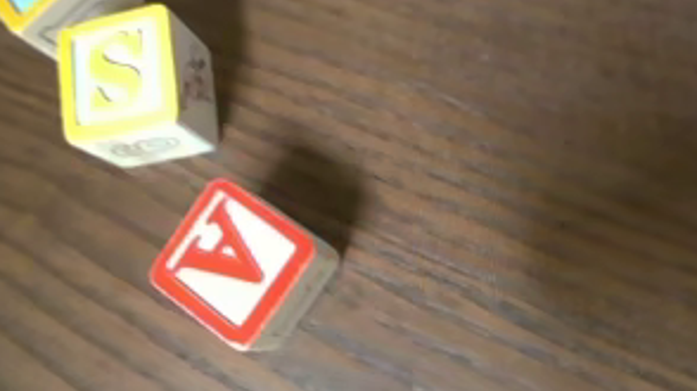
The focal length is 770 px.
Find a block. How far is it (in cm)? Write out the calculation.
Position in the image: (243, 268)
Edge pixels: (205, 325), (280, 213)
Size in pixels = sqrt((280 - 205)^2 + (325 - 213)^2) = 135 px
Physical size: about 3.0 cm
Depth = focal length * physical size / size in pixels = 770 * 3.0 / 135 = 17.1 cm
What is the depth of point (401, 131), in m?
0.19
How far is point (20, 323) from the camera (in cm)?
22.1
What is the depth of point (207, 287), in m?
0.17
